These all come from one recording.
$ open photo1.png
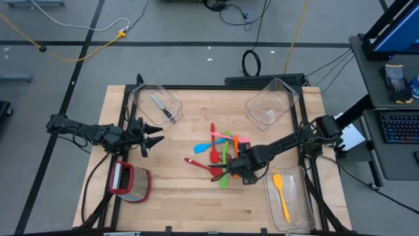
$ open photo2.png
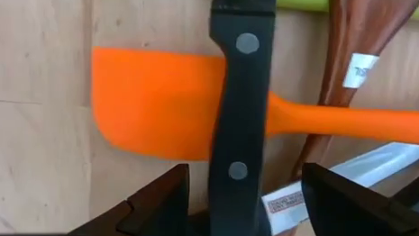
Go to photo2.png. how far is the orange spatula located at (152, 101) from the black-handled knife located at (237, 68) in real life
A string stretched from the black-handled knife located at (237, 68) to the orange spatula located at (152, 101) would measure 3.4 cm.
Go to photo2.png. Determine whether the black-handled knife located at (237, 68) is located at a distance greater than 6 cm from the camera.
Yes.
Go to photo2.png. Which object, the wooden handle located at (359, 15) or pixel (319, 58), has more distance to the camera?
Of the wooden handle located at (359, 15) and pixel (319, 58), the more distant from the viewpoint is pixel (319, 58).
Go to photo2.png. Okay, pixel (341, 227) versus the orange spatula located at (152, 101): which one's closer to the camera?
Of pixel (341, 227) and the orange spatula located at (152, 101), the lower depth value goes to pixel (341, 227).
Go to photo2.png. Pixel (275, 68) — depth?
Pixel (275, 68) sits 11.9 cm from the camera.
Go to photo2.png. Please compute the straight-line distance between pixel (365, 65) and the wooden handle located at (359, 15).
The vector from pixel (365, 65) to the wooden handle located at (359, 15) has a length of 1.7 cm.
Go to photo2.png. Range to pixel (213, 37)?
From the lens, pixel (213, 37) is about 8.7 cm away.
